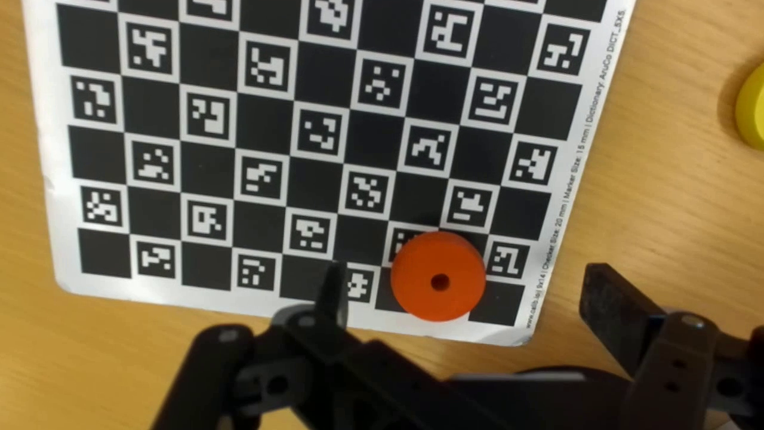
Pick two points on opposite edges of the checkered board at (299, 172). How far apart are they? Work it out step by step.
Real size ~ 20.0 cm
Opposite edges: (43, 172), (579, 172)
Apparent size = 579 - 43 = 536 px
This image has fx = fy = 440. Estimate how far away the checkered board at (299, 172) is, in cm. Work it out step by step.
Distance = focal length * real size / apparent size = 440 * 20.0 / 536 = 16.4 cm
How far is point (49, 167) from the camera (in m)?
0.163
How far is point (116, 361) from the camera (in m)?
0.216
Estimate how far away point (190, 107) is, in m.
0.156
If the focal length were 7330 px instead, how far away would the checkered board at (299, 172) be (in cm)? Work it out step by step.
Distance = focal length * real size / apparent size = 7330 * 20.0 / 536 = 273.5 cm
